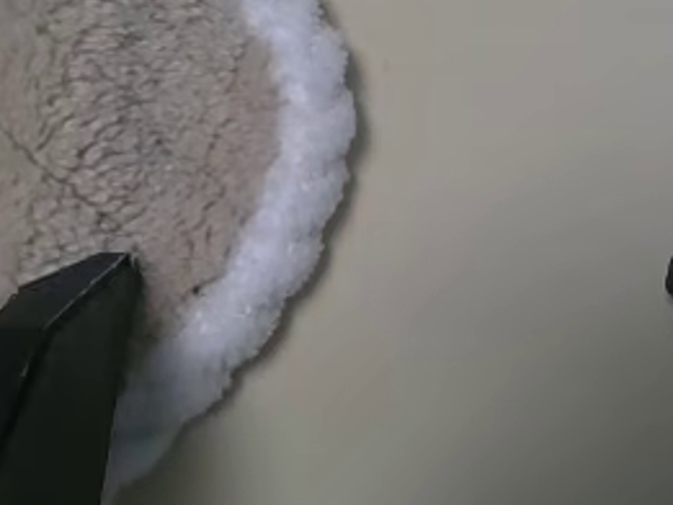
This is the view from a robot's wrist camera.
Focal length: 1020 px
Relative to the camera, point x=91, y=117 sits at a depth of 5.1in.
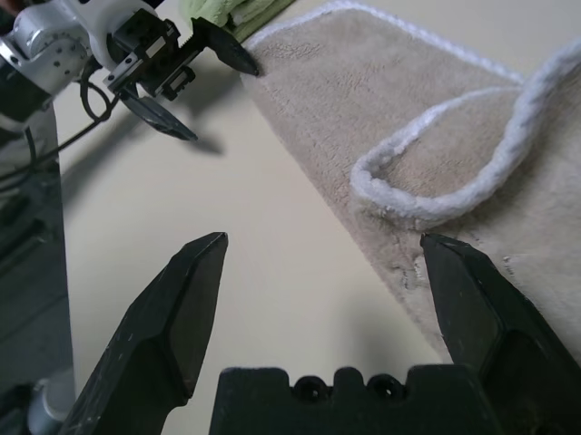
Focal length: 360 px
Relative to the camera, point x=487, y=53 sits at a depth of 9.0in.
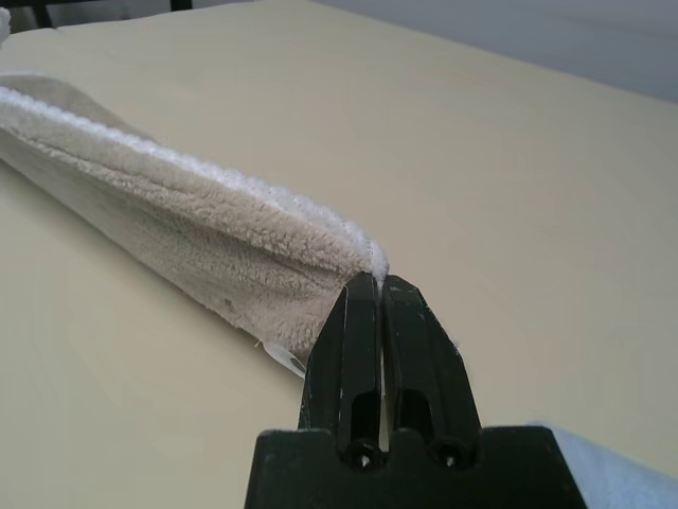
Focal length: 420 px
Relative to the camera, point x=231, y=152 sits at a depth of 18.2in.
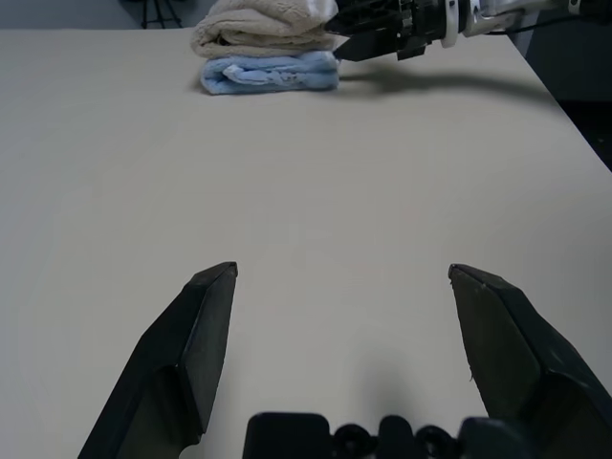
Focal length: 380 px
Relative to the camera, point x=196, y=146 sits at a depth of 15.3in.
